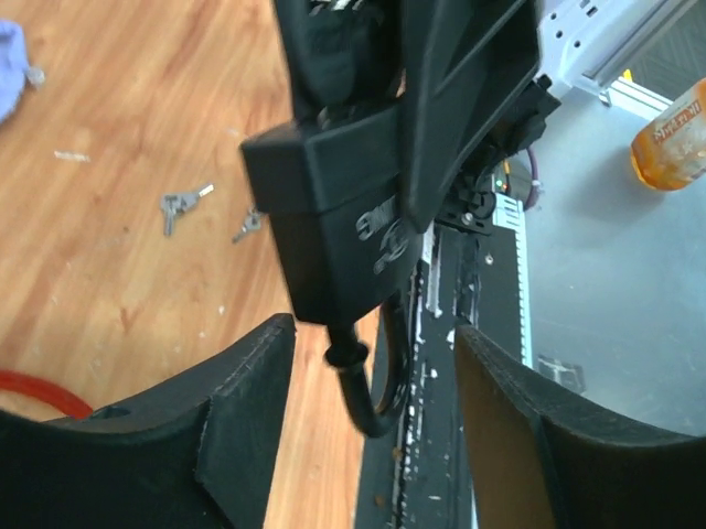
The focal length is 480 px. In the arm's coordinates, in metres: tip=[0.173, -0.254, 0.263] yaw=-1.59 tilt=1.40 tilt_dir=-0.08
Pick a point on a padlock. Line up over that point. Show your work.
Padlock: at (340, 231)
Spot straight below the gripper: (372, 328)
Gap right in the image ≈ -0.022 m
Gap up in the image ≈ 0.005 m
Image right, in the arm's axes = (cos(yaw), sin(yaw)) = (cos(-1.59), sin(-1.59)) = (-0.019, -1.000)
Image up, in the arm's axes = (-sin(yaw), cos(yaw)) = (1.000, -0.019)
Move = gap right * image right + gap up * image up = -0.022 * (-0.019, -1.000) + 0.005 * (1.000, -0.019) = (0.005, 0.022) m
New position = tip + move = (0.173, -0.254) + (0.005, 0.022) = (0.178, -0.232) m
Distance to move = sqrt(0.005^2 + 0.022^2) = 0.023 m
Already lined up (within 0.02 m)? 0.023 >= 0.02, so no
